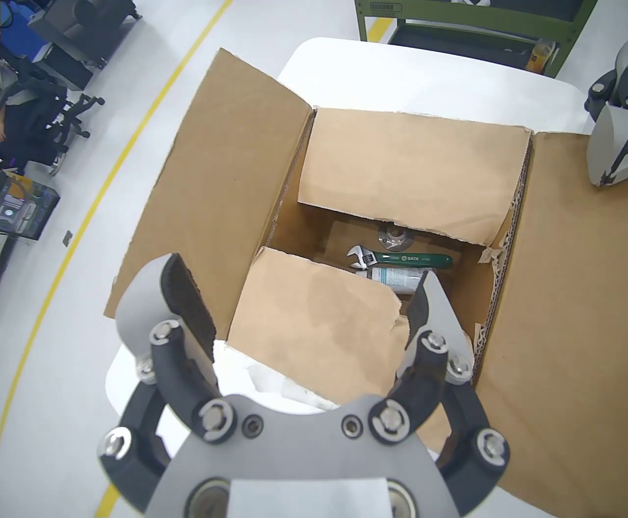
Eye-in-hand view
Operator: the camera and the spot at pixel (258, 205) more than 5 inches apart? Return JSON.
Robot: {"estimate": true}
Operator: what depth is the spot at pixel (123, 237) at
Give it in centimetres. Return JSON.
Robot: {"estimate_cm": 153.1}
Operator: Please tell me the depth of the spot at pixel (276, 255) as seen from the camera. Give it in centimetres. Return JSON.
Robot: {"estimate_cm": 26.4}
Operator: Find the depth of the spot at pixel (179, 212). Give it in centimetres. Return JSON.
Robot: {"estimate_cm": 23.7}
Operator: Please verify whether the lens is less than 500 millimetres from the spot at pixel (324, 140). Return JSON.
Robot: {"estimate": true}
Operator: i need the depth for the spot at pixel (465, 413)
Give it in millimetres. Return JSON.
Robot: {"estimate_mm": 72}
